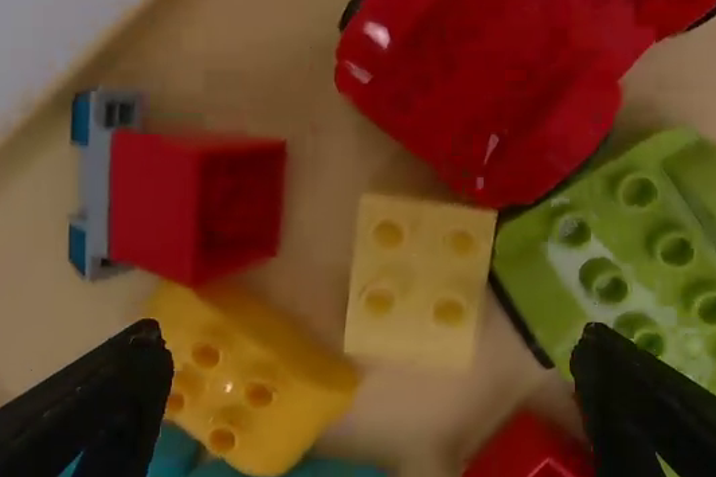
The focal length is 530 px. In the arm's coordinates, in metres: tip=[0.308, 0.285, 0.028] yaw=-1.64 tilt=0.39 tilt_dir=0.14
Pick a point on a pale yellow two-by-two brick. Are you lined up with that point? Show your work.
Pale yellow two-by-two brick: at (419, 280)
Where the gripper would land: (380, 291)
Gap right in the image ≈ 0.010 m
Gap up in the image ≈ 0.004 m
Image right, in the arm's axes = (cos(yaw), sin(yaw)) = (cos(-1.64), sin(-1.64)) = (-0.069, -0.998)
Image up, in the arm's axes = (-sin(yaw), cos(yaw)) = (0.998, -0.069)
Move = gap right * image right + gap up * image up = 0.010 * (-0.069, -0.998) + 0.004 * (0.998, -0.069) = (0.003, -0.010) m
Goal = tip + move = (0.308, 0.285) + (0.003, -0.010) = (0.311, 0.275) m
Length of the move = sqrt(0.003^2 + (-0.010)^2) = 0.010 m
Lined up (within 0.02 m)? 0.010 < 0.02, so yes
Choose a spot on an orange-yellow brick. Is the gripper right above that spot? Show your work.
Orange-yellow brick: at (251, 376)
Where the gripper would land: (380, 291)
Gap right in the image ≈ -0.032 m
Gap up in the image ≈ -0.023 m
Image right, in the arm's axes = (cos(yaw), sin(yaw)) = (cos(-1.64), sin(-1.64)) = (-0.069, -0.998)
Image up, in the arm's axes = (-sin(yaw), cos(yaw)) = (0.998, -0.069)
Move = gap right * image right + gap up * image up = -0.032 * (-0.069, -0.998) + (-0.023) * (0.998, -0.069) = (-0.021, 0.034) m
Goal = tip + move = (0.308, 0.285) + (-0.021, 0.034) = (0.287, 0.319) m
Length of the move = sqrt((-0.021)^2 + 0.034^2) = 0.040 m
Lined up (within 0.02 m)? 0.040 >= 0.02, so no
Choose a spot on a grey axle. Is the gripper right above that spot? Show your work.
Grey axle: at (98, 186)
Where the gripper would land: (380, 291)
Gap right in the image ≈ -0.072 m
Gap up in the image ≈ 0.026 m
Image right, in the arm's axes = (cos(yaw), sin(yaw)) = (cos(-1.64), sin(-1.64)) = (-0.069, -0.998)
Image up, in the arm's axes = (-sin(yaw), cos(yaw)) = (0.998, -0.069)
Move = gap right * image right + gap up * image up = -0.072 * (-0.069, -0.998) + 0.026 * (0.998, -0.069) = (0.031, 0.070) m
Goal = tip + move = (0.308, 0.285) + (0.031, 0.070) = (0.339, 0.355) m
Length of the move = sqrt(0.031^2 + 0.070^2) = 0.077 m
Lined up (within 0.02 m)? 0.077 >= 0.02, so no
